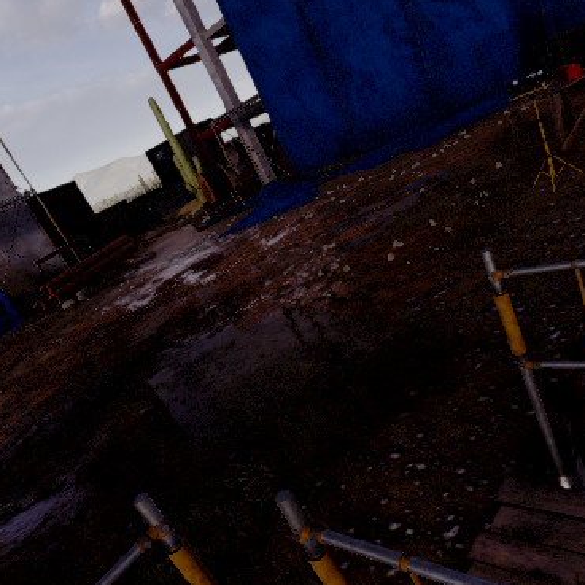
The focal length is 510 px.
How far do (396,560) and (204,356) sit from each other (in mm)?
6265

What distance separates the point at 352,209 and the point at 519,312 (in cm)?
780

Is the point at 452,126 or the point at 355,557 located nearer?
the point at 355,557

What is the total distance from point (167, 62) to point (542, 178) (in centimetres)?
2556

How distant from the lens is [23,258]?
77.0 ft

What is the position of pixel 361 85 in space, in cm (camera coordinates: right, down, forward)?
(273, -787, 1981)

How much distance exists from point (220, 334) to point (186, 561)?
620 cm

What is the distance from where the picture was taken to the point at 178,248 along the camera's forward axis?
20.4 metres

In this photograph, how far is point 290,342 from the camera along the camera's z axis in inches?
243

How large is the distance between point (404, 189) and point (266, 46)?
529 inches

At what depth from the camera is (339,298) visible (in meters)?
6.92

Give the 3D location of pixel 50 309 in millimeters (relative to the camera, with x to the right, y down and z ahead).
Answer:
(-8973, 695, 19778)

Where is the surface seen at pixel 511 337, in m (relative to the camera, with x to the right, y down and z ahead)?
(1.04, 0.22, 2.33)

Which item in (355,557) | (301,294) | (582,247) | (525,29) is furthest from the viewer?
(525,29)

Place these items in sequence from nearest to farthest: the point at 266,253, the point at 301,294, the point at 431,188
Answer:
the point at 301,294 → the point at 431,188 → the point at 266,253

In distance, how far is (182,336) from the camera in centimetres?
899

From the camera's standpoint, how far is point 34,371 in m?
12.7

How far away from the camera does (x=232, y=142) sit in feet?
124

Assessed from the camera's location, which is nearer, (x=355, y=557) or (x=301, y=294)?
(x=355, y=557)

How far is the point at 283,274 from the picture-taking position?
953 cm

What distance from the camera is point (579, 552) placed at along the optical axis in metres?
2.21

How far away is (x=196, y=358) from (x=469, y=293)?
3.94m

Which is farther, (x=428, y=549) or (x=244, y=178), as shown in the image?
(x=244, y=178)
